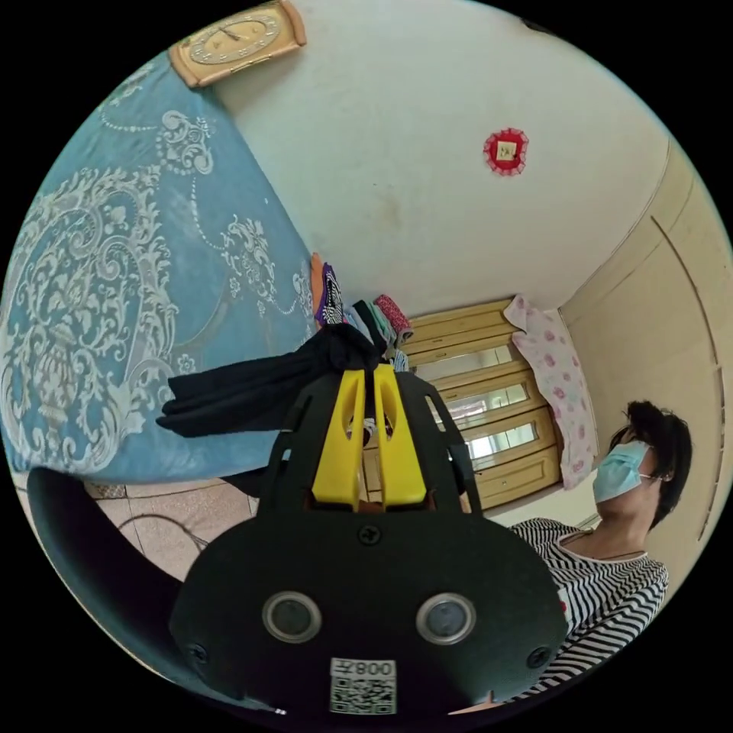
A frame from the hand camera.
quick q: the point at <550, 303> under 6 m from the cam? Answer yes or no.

Yes.

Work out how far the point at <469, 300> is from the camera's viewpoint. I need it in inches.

100.8 in.

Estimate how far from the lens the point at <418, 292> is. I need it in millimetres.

2276 mm.

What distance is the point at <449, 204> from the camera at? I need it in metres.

1.206 m.

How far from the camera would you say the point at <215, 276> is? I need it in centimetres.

51.5 cm.

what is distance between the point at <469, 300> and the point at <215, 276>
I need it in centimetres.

281.4 cm.

